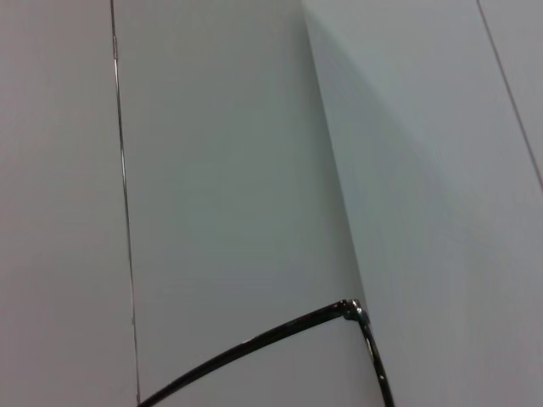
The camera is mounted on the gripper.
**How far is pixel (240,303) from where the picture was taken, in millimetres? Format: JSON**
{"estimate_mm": 797}

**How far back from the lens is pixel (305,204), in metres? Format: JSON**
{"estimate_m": 0.843}

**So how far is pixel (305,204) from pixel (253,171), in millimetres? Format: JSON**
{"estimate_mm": 102}

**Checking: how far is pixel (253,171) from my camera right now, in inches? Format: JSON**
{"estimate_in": 33.1}

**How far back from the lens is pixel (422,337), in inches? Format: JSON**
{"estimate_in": 28.8}

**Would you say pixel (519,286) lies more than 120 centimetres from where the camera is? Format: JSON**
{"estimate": false}

